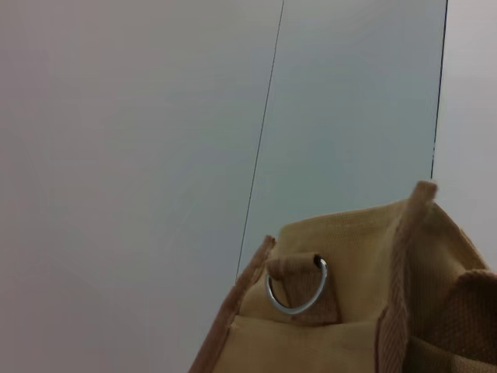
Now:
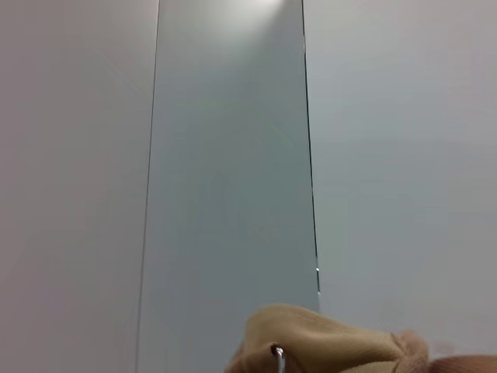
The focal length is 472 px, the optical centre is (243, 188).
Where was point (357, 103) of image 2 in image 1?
out of view
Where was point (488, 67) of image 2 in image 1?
out of view
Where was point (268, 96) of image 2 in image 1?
[402, 20]
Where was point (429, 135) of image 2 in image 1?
out of view
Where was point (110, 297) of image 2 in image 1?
[220, 203]
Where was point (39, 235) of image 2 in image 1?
[163, 134]
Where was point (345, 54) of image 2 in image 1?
out of view
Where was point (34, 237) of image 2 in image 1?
[158, 135]
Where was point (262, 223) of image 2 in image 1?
[376, 155]
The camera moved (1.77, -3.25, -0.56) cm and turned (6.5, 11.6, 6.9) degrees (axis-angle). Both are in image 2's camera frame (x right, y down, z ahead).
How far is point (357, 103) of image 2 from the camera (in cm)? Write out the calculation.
Same point in image 1: out of view, so can't triangulate
Estimated depth ≈ 72.2 cm
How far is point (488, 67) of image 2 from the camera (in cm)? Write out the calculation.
Same point in image 1: out of view, so can't triangulate
Estimated depth ≈ 68.2 cm
